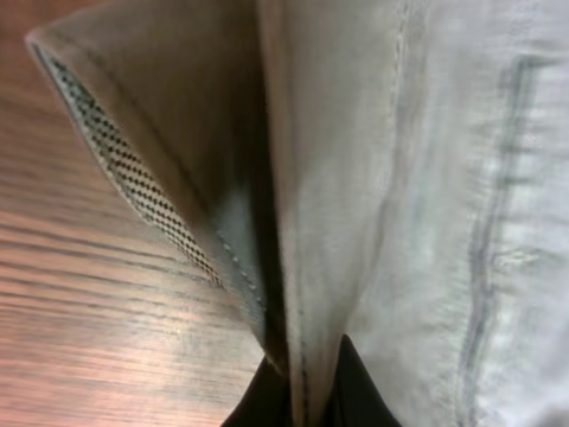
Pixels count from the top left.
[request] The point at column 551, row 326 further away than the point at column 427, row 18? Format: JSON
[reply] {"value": true}
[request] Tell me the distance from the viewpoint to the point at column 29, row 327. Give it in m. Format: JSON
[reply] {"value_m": 0.165}
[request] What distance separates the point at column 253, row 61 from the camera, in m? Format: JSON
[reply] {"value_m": 0.126}
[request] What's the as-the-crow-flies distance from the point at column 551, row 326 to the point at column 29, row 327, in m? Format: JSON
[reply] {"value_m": 0.242}
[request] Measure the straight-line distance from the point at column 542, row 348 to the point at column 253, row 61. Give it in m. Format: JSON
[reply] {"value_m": 0.199}
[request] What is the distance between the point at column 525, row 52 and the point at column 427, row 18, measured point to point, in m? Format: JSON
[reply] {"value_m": 0.041}
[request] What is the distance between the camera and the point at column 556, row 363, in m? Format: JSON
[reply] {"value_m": 0.195}
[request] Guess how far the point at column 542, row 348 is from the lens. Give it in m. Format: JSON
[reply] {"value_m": 0.190}
